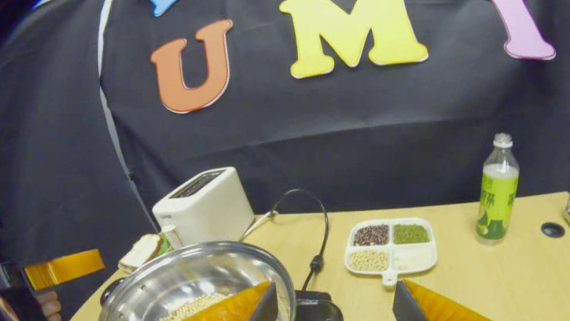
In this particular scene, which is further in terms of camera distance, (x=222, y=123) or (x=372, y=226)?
(x=222, y=123)

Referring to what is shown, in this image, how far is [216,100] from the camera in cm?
70.9

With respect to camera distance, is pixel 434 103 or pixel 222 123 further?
pixel 222 123

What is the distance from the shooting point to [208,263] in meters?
0.304

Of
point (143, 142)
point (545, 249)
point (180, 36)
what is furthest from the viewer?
point (143, 142)

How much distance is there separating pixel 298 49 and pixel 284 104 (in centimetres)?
17.9

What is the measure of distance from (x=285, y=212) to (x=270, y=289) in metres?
0.614

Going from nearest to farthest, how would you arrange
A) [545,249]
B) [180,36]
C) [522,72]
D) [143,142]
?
[545,249] → [522,72] → [180,36] → [143,142]

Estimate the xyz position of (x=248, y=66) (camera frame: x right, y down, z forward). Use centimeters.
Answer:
(-11.4, -30.1, 67.0)

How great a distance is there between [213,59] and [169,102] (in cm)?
19.8

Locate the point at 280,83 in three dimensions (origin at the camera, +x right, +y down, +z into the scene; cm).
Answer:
(-2.0, -24.0, 66.7)

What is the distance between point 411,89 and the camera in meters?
0.567

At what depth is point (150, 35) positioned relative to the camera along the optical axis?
25.72 inches

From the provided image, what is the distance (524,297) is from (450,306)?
0.296m

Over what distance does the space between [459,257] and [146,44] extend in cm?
104.3

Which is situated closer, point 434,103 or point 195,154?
point 434,103

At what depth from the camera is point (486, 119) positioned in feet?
1.661

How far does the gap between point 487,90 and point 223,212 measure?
2.426ft

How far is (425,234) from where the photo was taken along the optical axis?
1.304 ft

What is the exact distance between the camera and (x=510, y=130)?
1.575ft

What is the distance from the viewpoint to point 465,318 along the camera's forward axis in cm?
6.8

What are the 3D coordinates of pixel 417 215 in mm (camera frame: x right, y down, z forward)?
(285, 132, 485)

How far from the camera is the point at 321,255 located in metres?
0.439
